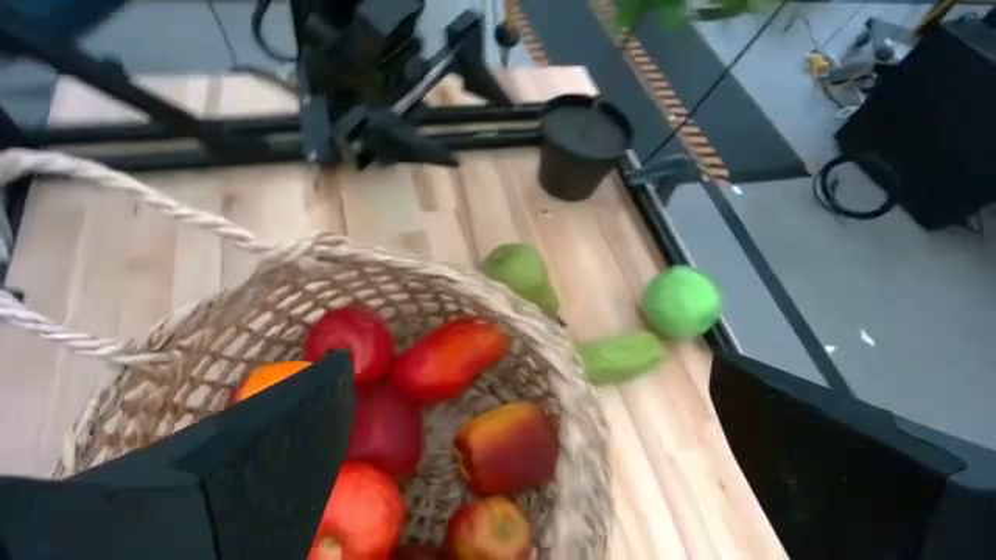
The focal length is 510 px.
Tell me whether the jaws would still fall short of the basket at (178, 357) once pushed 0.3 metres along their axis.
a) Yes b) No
b) No
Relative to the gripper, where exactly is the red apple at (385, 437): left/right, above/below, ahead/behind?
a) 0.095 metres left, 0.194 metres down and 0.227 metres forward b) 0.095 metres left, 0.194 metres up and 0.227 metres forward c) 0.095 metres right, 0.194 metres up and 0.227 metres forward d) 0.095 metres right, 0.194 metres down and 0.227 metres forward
a) 0.095 metres left, 0.194 metres down and 0.227 metres forward
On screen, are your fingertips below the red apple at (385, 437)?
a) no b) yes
a) no
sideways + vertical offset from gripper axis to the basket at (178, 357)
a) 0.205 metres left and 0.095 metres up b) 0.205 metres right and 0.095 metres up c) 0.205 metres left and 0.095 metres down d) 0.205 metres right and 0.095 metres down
c) 0.205 metres left and 0.095 metres down
